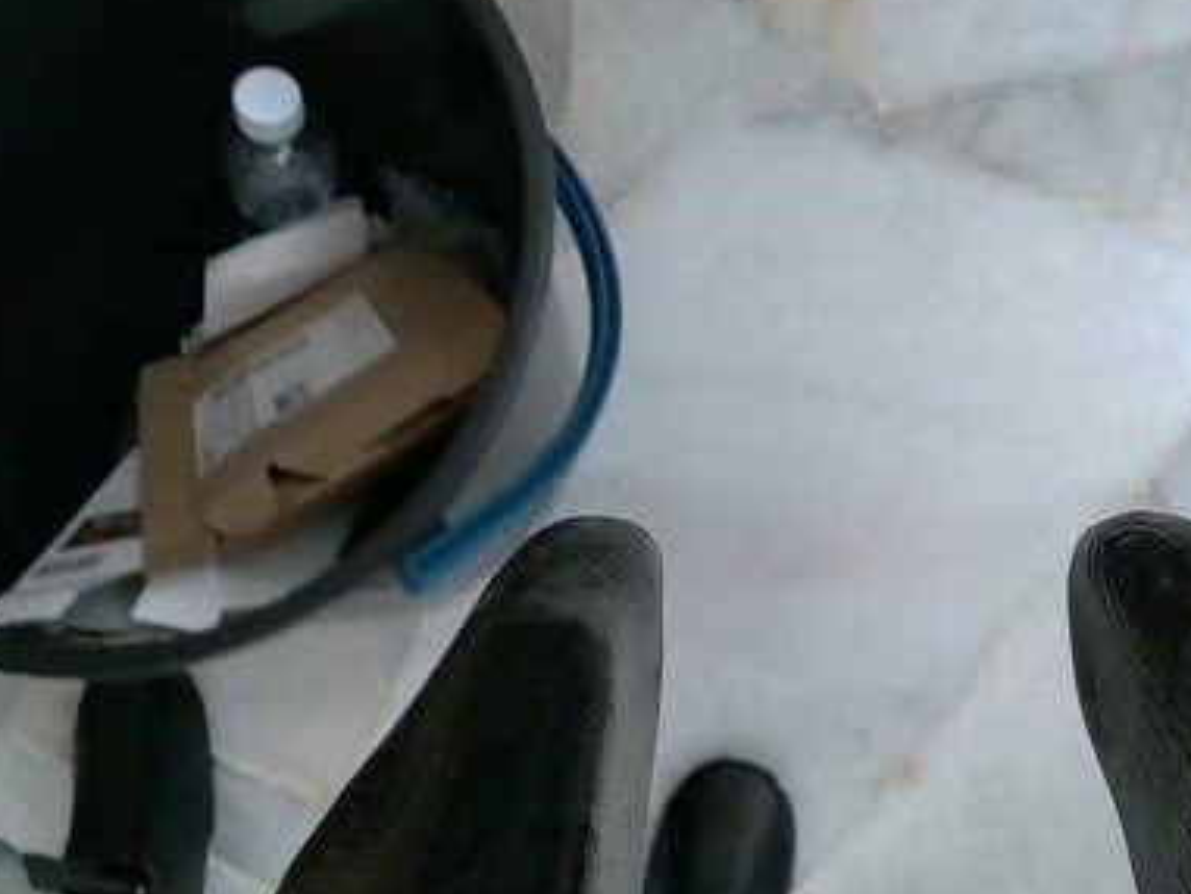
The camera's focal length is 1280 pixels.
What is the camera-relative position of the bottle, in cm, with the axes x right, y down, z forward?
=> (-16.5, -12.5, 53.6)
